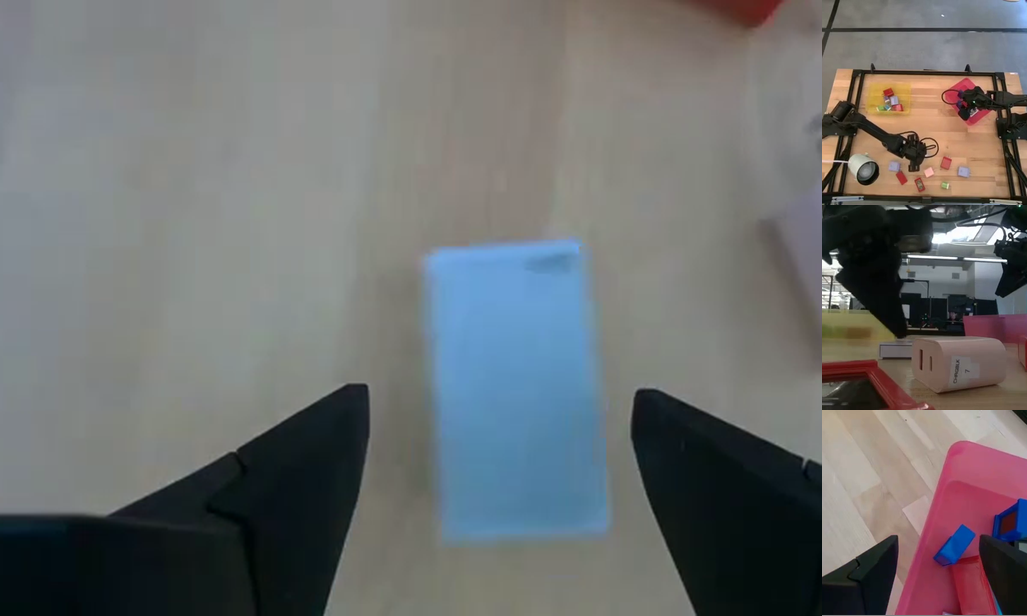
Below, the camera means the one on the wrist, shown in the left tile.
So how far away from us is the pale blue block located at (518, 385) in this picture (mm)? -> Approximately 116 mm
So how far away from us is pixel (735, 394) in this picture (mm)? -> Approximately 127 mm
So how far away from us is pixel (400, 391) in this picture (mm)? -> Approximately 132 mm
